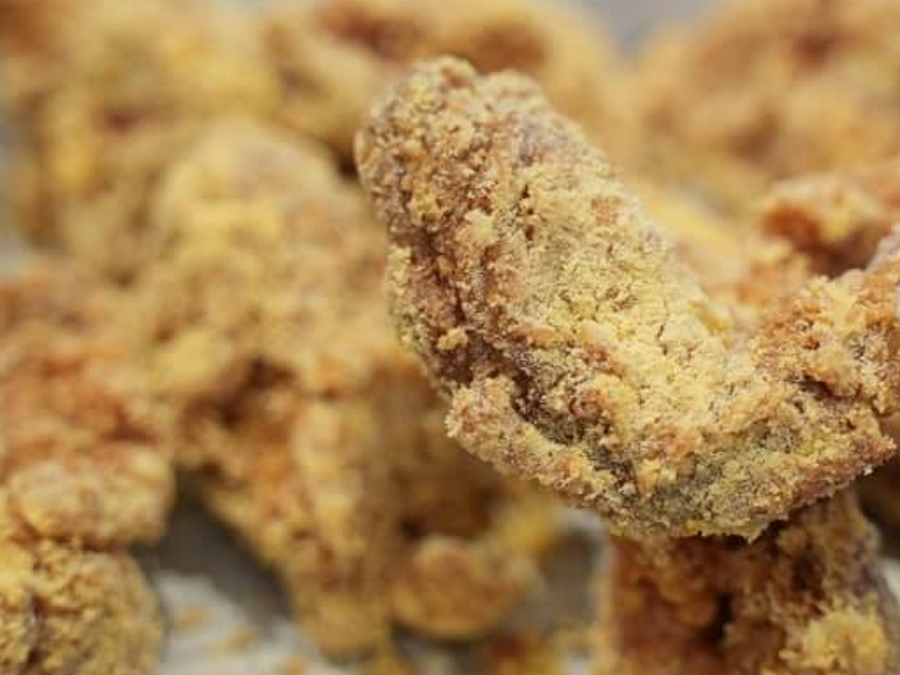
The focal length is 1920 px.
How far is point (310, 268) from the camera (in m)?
0.288
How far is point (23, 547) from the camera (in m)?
0.257
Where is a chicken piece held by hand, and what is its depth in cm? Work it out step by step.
Position in the image: (616, 324)
Edge pixels: (362, 155), (853, 477)
Size in pixels = sqrt((853 - 362)**2 + (477 - 155)**2) = 587 px
Actual size ~ 7.0 cm
Distance from the camera = focal length * actual size / size in pixels = 1920 * 7.0 / 587 = 22.9 cm
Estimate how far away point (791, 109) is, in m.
0.332
